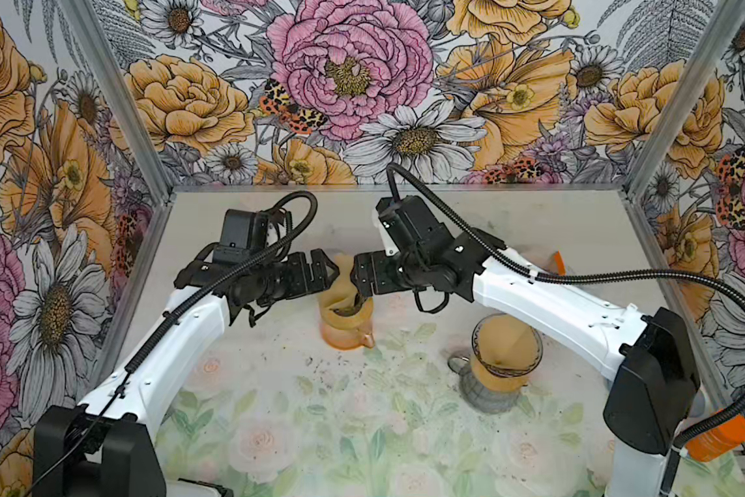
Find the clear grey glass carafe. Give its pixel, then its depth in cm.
(458, 358), 86.9 cm
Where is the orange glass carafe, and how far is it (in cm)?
(343, 339), 97.3 cm
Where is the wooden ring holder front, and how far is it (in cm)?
(485, 379), 80.8 cm
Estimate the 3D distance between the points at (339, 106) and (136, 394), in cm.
79.7
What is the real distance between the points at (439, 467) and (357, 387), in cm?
19.6
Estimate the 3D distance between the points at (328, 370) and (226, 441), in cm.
21.1
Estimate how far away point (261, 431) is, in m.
0.858
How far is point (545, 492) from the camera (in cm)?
80.2
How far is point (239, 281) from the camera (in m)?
0.610
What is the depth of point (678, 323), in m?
0.490
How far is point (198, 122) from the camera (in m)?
1.140
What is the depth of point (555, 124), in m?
1.155
